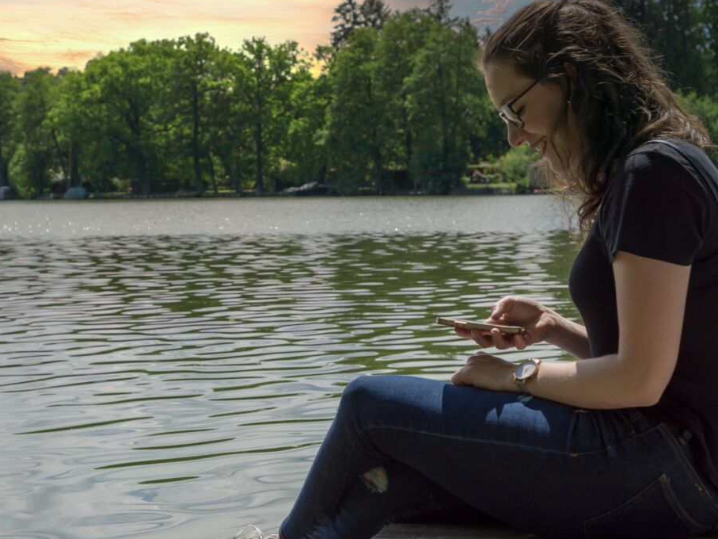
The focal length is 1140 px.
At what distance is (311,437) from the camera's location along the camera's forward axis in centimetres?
780

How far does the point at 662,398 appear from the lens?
3073 millimetres

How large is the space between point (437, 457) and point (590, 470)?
43 cm

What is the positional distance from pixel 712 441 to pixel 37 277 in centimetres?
1906

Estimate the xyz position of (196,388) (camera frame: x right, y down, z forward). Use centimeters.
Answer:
(-137, 100, 963)

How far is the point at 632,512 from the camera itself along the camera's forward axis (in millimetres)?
3129

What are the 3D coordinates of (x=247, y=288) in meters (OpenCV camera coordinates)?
(-1.77, 0.30, 18.10)

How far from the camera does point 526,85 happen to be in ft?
10.4

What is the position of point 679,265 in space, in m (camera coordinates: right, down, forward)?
(0.77, -0.01, 2.79)

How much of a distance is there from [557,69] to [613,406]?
91cm

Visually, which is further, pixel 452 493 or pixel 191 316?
pixel 191 316

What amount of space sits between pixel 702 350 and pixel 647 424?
0.78 ft

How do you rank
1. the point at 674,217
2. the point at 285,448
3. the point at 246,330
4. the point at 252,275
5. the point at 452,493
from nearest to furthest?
the point at 674,217 < the point at 452,493 < the point at 285,448 < the point at 246,330 < the point at 252,275

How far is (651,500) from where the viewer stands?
3.10 m

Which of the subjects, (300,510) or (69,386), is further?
(69,386)

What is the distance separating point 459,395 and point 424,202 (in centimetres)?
6098

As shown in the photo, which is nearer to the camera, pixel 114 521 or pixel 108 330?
pixel 114 521

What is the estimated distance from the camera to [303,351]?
37.6 feet

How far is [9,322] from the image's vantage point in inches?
560

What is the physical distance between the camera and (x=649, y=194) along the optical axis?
279 cm

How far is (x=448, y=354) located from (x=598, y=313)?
7.89 metres

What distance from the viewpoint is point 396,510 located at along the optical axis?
3.48m

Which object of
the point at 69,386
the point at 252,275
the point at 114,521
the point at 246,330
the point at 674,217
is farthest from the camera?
the point at 252,275
